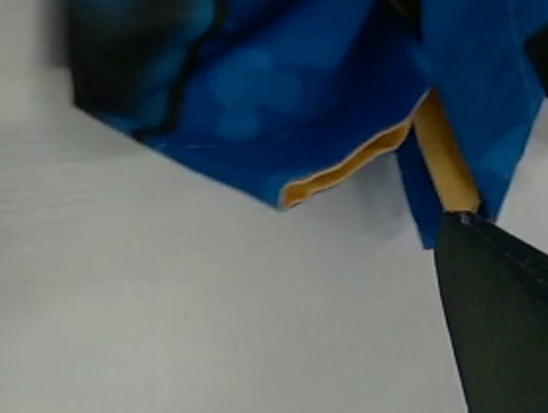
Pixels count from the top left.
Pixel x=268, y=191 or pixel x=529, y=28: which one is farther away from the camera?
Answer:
Pixel x=529, y=28 is further.
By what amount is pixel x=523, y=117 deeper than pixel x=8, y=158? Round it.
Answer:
Depth difference is 12 cm.
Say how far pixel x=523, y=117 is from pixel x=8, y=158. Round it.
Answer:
That's roughly 25 cm.
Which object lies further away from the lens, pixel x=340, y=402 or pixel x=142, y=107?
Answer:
Pixel x=340, y=402 is the farther one.
